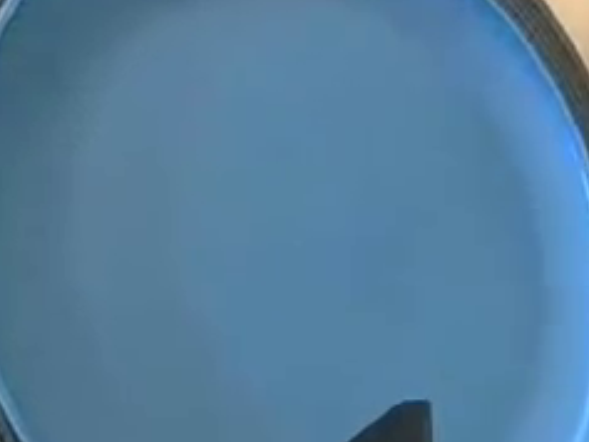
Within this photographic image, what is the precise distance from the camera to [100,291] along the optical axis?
253mm

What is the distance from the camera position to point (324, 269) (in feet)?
0.962

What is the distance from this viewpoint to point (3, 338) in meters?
0.235

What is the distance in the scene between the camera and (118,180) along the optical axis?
0.265 m

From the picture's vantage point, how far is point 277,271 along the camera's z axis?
284 mm

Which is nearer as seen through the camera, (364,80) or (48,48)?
(48,48)

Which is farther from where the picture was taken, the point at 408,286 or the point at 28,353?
the point at 408,286

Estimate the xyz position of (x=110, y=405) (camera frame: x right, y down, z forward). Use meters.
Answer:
(-0.052, 0.054, 0.244)

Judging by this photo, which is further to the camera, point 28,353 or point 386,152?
point 386,152

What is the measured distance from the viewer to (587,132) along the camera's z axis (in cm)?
39.0

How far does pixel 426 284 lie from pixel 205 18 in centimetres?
12.4

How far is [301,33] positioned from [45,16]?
0.094 m

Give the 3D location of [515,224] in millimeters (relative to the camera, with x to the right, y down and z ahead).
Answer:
(98, 1, 348)

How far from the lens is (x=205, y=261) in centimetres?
27.1

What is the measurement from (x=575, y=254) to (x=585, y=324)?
0.033 metres

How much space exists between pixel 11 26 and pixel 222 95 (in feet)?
0.224

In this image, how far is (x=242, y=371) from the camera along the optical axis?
0.878ft

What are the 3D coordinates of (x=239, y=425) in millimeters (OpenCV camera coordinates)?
(-17, 66, 262)

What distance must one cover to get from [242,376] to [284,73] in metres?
0.111

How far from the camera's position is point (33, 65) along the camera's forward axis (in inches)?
9.95

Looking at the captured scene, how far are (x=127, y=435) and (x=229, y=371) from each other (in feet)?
0.124
